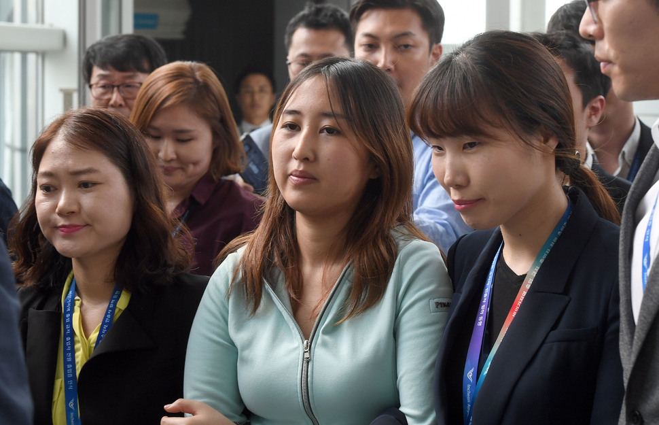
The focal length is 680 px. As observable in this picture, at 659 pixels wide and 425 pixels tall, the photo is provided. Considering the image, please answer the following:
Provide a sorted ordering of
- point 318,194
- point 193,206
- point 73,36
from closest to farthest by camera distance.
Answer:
point 318,194 → point 193,206 → point 73,36

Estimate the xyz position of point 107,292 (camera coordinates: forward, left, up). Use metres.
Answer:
(1.93, 0.63, -0.23)

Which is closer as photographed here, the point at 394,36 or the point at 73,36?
the point at 394,36

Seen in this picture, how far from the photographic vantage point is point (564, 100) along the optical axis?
4.81ft

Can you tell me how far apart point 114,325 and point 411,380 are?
0.81m

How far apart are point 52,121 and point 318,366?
3.53 ft

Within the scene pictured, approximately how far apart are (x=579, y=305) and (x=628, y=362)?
0.63ft

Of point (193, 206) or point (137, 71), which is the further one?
point (137, 71)

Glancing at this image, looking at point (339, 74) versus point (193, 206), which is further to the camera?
point (193, 206)

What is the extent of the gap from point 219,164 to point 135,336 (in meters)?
1.06

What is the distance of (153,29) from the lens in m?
4.57

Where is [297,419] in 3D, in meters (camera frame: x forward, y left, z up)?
(1.61, 0.08, -0.49)

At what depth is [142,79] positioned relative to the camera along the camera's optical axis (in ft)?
10.7

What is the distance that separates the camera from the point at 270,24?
180 inches

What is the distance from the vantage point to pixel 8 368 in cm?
101

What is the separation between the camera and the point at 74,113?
6.46 ft

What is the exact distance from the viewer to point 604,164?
9.00 ft

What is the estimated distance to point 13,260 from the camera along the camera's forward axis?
216 cm

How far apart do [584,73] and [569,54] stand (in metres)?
0.08

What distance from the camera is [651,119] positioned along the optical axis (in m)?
3.94

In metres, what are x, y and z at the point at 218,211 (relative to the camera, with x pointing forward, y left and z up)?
(2.58, 0.42, 0.00)

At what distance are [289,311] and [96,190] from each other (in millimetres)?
639

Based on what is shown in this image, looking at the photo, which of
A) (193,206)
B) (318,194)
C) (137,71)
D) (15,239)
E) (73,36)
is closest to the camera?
(318,194)
